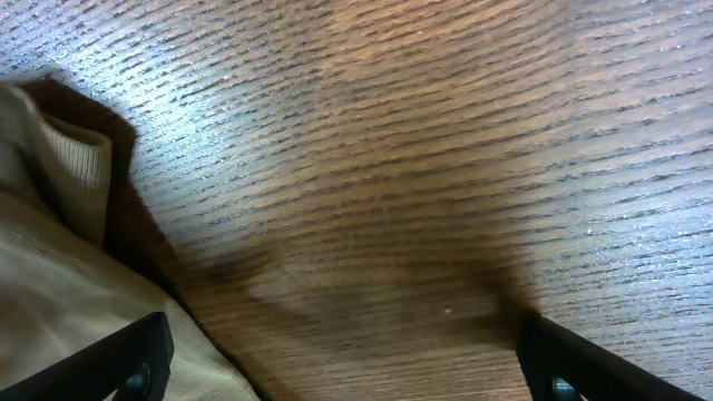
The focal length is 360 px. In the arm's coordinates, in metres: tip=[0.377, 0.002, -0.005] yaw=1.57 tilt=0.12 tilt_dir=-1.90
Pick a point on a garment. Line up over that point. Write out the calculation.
Garment: pixel (72, 295)
Where the gripper would land: (355, 315)
Error right in the image: about -0.082 m
Error up in the image: about 0.004 m
Image right, in the arm's axes = (cos(yaw), sin(yaw)) = (cos(1.57), sin(1.57)) = (0.001, 1.000)
Image up, in the arm's axes = (-sin(yaw), cos(yaw)) = (-1.000, 0.001)
Move = error right * image right + error up * image up = -0.082 * (0.001, 1.000) + 0.004 * (-1.000, 0.001) = (-0.004, -0.082) m
Target = tip + move = (0.377, 0.002) + (-0.004, -0.082) = (0.373, -0.080) m
Length of the move = sqrt((-0.004)^2 + (-0.082)^2) = 0.082 m
Lined up before the move (within 0.02 m)? 0.082 >= 0.02, so no
